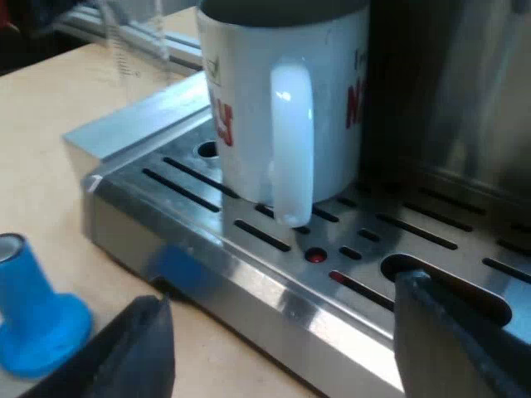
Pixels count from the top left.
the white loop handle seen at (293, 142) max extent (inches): 2.7
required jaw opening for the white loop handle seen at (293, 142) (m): 0.016
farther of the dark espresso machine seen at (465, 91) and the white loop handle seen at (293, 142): dark espresso machine
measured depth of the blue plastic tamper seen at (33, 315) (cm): 25.2
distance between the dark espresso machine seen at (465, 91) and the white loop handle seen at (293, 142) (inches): 4.1
